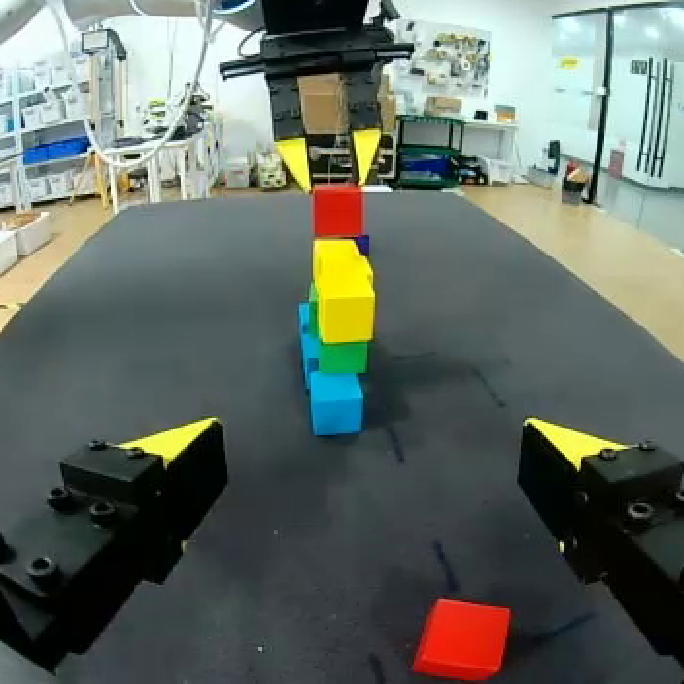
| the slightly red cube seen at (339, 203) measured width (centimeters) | 3.1 |
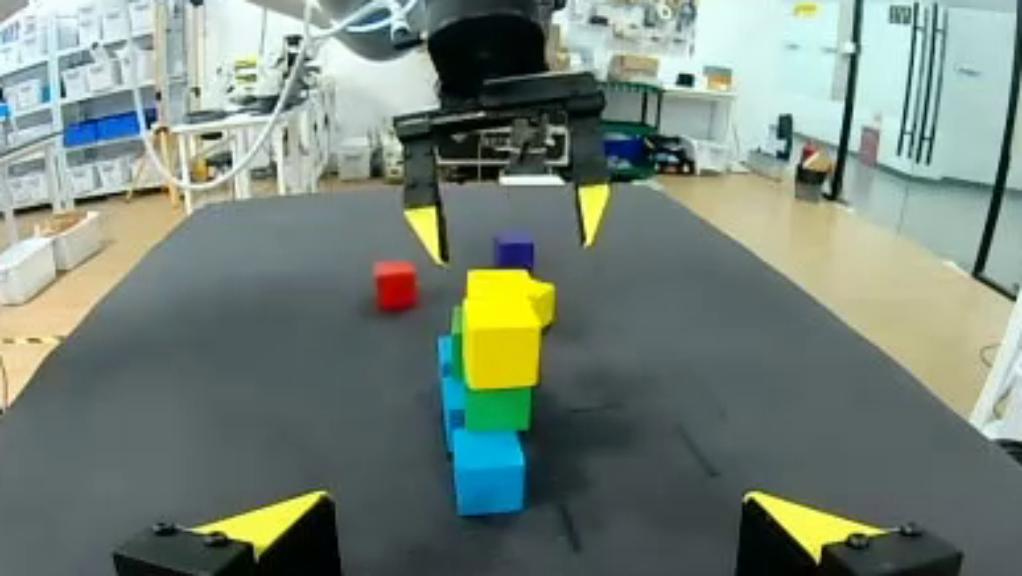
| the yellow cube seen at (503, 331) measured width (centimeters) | 3.2 |
